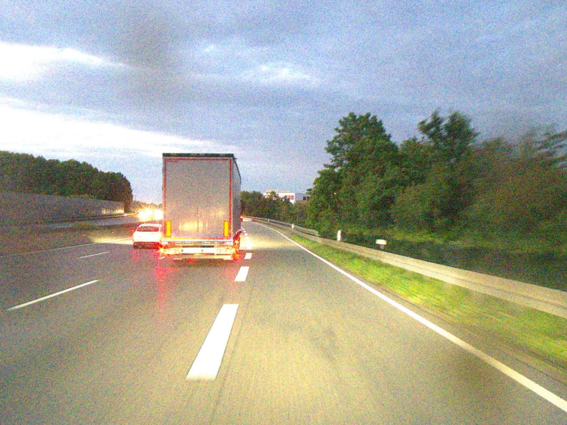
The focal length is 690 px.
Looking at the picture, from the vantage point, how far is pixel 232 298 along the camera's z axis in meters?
14.4

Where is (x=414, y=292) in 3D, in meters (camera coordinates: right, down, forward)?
(2.83, 1.65, 14.82)

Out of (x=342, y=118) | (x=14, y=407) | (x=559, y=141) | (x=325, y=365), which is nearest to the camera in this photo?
(x=14, y=407)

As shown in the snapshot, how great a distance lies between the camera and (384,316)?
11660 mm

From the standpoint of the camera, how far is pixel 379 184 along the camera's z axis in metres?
47.2

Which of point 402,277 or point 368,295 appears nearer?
point 368,295

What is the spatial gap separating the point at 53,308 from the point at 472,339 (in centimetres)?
759

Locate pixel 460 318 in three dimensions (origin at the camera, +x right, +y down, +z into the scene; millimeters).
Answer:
(2867, 1631, 11093)

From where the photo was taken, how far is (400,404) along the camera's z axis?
589cm

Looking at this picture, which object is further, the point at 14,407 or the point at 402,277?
the point at 402,277

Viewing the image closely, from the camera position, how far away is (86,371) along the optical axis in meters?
7.23

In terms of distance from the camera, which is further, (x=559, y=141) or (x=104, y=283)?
(x=559, y=141)

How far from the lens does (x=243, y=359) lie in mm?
7857

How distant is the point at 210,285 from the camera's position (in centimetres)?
1747

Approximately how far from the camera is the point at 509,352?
833 cm

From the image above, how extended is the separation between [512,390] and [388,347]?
2311mm

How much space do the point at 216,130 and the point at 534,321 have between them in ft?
51.7

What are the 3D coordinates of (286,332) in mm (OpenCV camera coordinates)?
(39, 1632, 9834)

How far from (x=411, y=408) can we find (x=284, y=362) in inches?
89.5

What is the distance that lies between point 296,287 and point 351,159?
37156 mm

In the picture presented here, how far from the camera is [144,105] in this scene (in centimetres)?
2342

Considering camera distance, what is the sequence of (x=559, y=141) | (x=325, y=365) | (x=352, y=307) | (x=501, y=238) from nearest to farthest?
(x=325, y=365)
(x=352, y=307)
(x=501, y=238)
(x=559, y=141)

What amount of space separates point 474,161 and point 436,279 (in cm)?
1415
